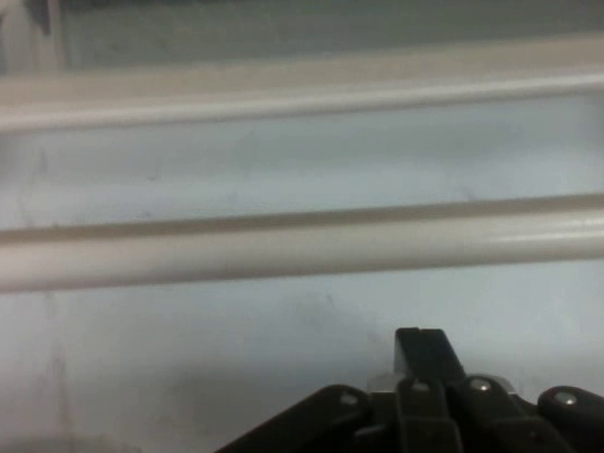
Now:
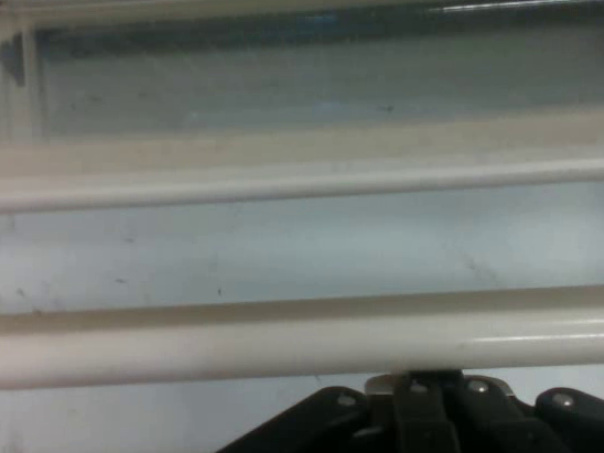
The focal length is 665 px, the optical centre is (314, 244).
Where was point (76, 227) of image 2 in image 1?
[103, 167]
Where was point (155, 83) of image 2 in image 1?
[172, 32]
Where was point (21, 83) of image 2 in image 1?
[47, 33]
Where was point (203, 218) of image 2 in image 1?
[220, 157]
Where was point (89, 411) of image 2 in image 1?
[124, 329]
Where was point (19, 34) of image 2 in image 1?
out of view
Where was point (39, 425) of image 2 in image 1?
[79, 342]
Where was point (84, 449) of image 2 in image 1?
[120, 361]
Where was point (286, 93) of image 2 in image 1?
[295, 39]
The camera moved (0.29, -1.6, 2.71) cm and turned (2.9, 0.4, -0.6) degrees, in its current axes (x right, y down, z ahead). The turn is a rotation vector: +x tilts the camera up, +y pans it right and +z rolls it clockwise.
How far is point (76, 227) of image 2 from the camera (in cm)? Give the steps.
Match in image 1: (103, 167)
Lens distortion: small
Without the rotation = (103, 167) rotated by (-2.9, -0.4, 0.6) degrees = (100, 199)
Disparity in y = 199 − 227 = -28 px
Pixels from centre = 199 − 244 = -45 px
Depth = (focal length × move down − pixels from centre × move ahead) ÷ disparity = (665 × (-1.6) − (-45) × 2.71) ÷ (-28) = (-1064 − (-121.95)) ÷ (-28) = -942.05 ÷ (-28) = 33.6 cm
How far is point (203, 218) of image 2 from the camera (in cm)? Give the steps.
Match in image 1: (220, 157)
Lens distortion: small
Without the rotation = (220, 157) rotated by (-2.9, -0.4, 0.6) degrees = (217, 190)
Disparity in y = 190 − 218 = -28 px
Pixels from centre = 190 − 244 = -54 px
Depth = (focal length × move down − pixels from centre × move ahead) ÷ disparity = (665 × (-1.6) − (-54) × 2.71) ÷ (-28) = (-1064 − (-146.34)) ÷ (-28) = -917.66 ÷ (-28) = 32.8 cm
